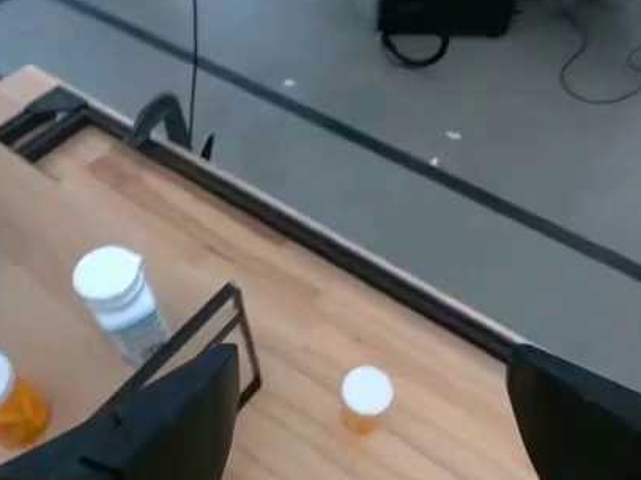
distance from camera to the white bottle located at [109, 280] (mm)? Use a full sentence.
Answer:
From the viewpoint of this photo, the white bottle located at [109, 280] is 311 millimeters away.
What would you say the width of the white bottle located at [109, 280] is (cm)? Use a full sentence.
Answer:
Edge to edge, the white bottle located at [109, 280] spans 3.9 centimeters.
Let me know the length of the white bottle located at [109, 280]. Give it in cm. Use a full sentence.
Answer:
Based on the photo, the length of the white bottle located at [109, 280] is estimated at 7.7 centimeters.
